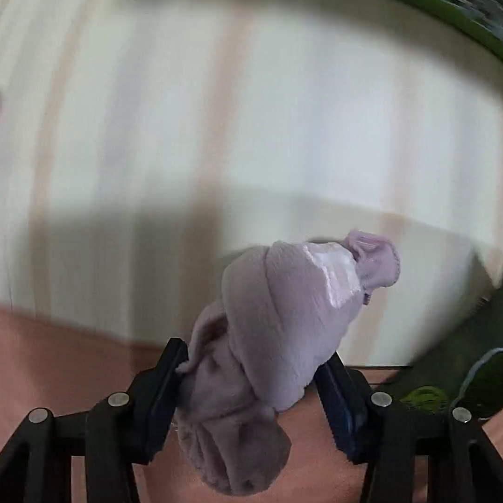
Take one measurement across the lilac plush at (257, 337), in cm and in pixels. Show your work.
Actual size ≈ 4.7 cm
Opposite edges: (207, 307), (314, 372)
Apparent size = √((314 - 207)² + (372 - 307)²) = 125 px
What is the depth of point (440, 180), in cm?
11.0
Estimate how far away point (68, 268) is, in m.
0.121
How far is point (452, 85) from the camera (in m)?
0.097
